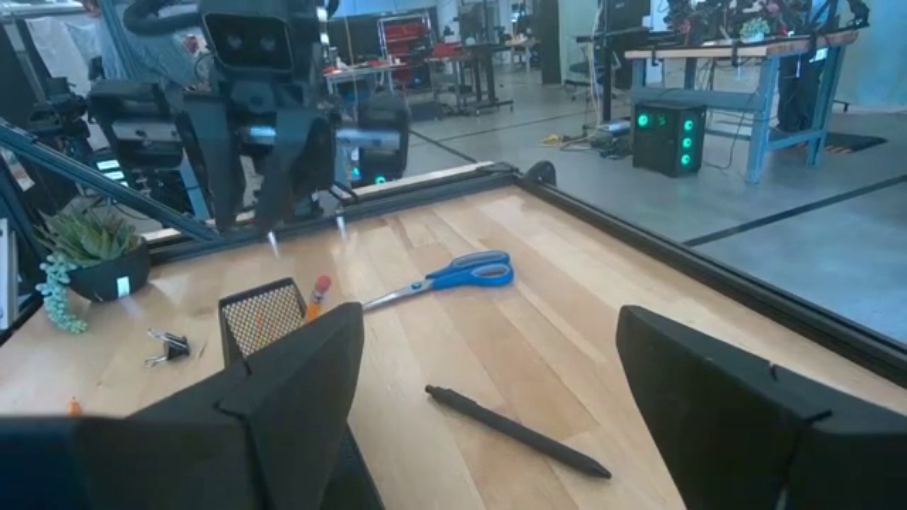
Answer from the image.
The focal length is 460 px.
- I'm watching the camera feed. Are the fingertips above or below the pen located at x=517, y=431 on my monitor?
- above
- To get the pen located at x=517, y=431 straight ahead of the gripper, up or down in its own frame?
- down
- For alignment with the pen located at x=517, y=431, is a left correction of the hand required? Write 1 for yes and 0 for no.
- 0
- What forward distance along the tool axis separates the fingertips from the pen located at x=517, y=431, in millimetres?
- about 153 millimetres
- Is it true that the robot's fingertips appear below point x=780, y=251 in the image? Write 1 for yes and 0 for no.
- 1
